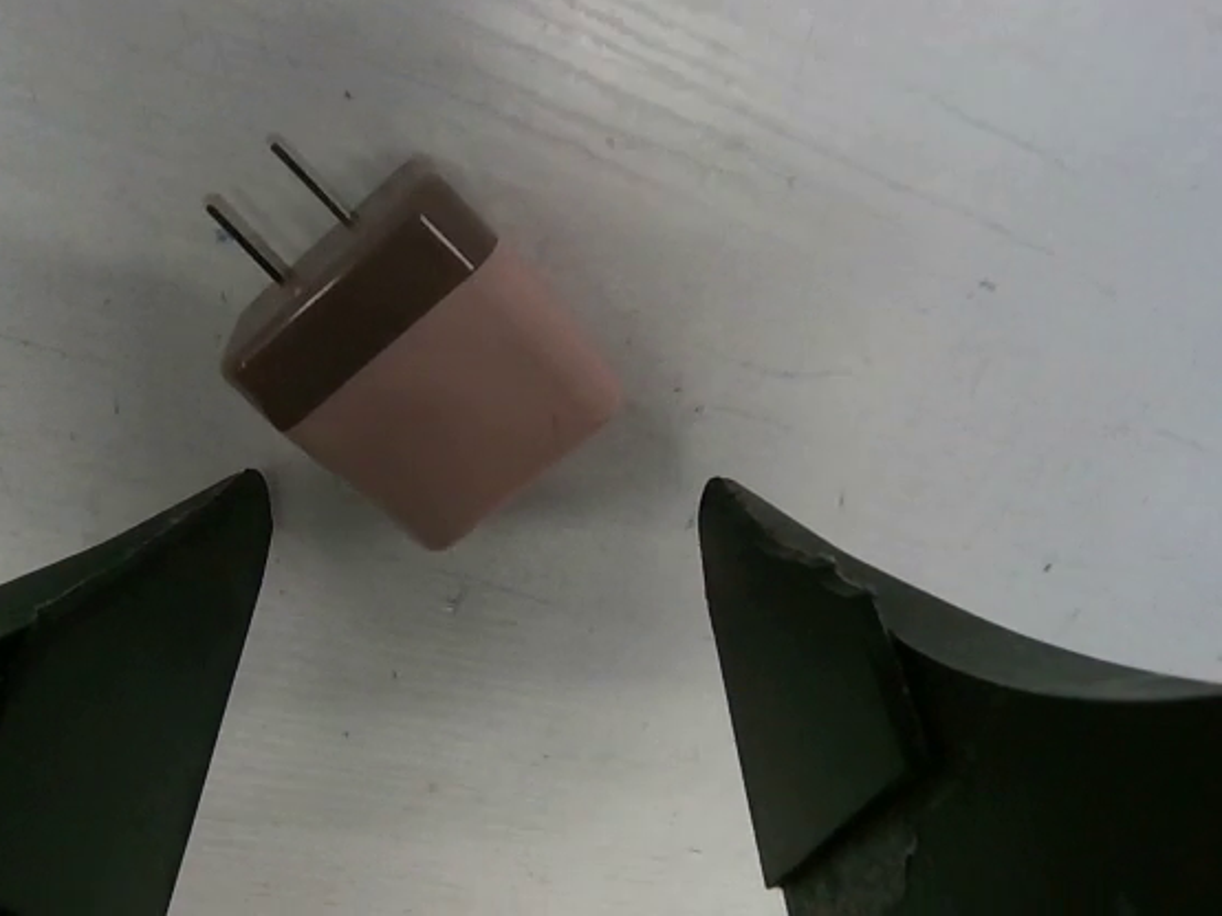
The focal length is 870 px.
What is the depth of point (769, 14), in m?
0.13
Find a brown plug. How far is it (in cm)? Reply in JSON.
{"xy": [419, 377], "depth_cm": 12.0}
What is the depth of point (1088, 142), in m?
0.15
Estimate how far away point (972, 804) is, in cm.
6.3
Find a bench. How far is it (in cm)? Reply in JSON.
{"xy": [958, 58], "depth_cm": 14.0}
